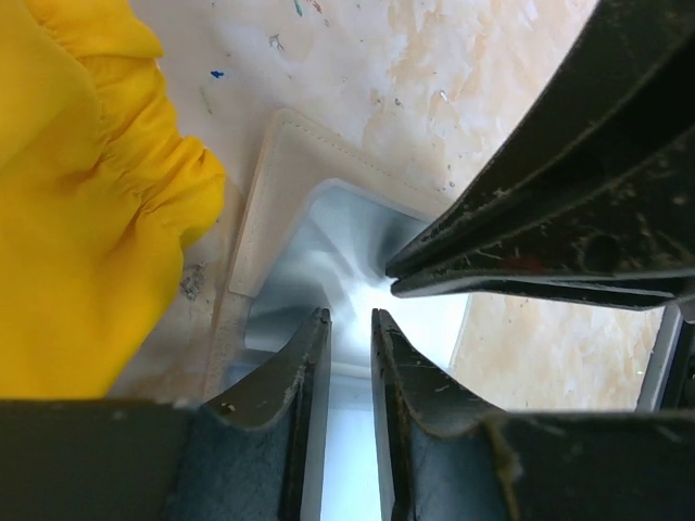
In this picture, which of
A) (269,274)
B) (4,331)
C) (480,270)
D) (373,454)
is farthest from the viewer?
(373,454)

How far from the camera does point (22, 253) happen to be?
3.70 inches

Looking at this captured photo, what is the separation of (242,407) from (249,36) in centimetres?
12.1

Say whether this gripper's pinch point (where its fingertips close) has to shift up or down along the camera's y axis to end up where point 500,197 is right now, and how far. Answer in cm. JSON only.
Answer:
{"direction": "up", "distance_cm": 3.4}

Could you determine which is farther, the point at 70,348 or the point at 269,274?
the point at 269,274

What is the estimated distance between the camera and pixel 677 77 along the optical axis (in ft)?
0.241

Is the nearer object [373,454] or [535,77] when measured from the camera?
[373,454]

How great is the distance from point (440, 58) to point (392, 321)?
0.132 meters

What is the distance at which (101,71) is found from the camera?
0.314ft

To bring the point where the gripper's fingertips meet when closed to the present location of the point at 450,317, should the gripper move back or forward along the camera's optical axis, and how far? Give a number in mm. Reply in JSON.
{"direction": "forward", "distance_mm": 46}

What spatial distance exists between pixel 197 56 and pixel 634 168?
11.9cm

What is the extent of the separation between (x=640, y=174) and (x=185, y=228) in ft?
0.312

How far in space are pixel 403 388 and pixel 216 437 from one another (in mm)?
54

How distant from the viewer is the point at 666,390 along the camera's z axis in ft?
1.079

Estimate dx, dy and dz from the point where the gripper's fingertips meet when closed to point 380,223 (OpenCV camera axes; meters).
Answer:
(0.011, -0.033, 0.022)

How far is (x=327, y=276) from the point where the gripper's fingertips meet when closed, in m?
0.018

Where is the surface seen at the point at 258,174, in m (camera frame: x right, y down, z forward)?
(-0.028, -0.027, 0.147)

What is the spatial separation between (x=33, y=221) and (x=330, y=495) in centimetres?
12.0

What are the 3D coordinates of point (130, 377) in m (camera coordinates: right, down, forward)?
(-0.056, 0.030, 0.120)

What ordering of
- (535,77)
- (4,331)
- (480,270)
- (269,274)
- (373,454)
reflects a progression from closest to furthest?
1. (4,331)
2. (480,270)
3. (269,274)
4. (373,454)
5. (535,77)

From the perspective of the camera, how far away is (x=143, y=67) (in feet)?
0.336

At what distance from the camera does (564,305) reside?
10.16 inches

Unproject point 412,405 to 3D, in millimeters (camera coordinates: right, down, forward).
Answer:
(10, 23, 76)

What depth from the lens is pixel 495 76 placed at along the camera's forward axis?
0.762 feet

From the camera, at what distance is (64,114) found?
0.085 m

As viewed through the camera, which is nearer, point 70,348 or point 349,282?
point 70,348

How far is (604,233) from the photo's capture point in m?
0.086
